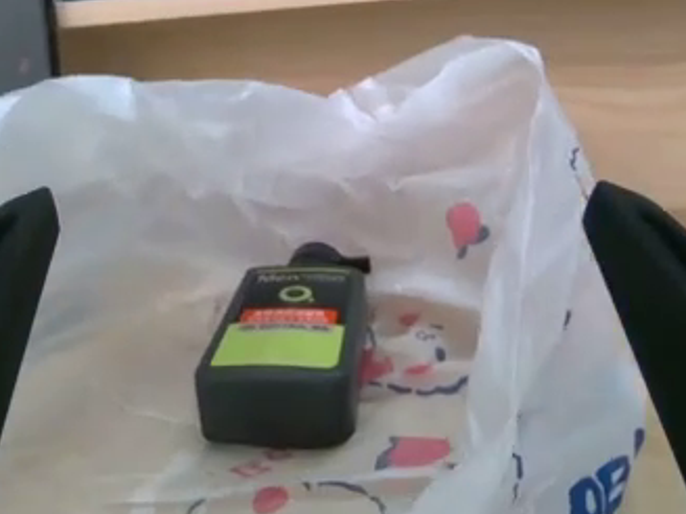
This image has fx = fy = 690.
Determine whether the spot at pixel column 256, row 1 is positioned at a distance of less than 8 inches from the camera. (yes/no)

no

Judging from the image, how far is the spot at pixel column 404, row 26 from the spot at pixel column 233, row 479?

13.0 inches

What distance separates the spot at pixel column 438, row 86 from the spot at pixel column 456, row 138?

1.2 inches

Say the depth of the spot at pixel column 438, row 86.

13.8 inches

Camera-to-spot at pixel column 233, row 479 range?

9.9 inches

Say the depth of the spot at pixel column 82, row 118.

8.8 inches

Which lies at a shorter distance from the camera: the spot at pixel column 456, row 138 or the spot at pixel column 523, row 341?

the spot at pixel column 523, row 341

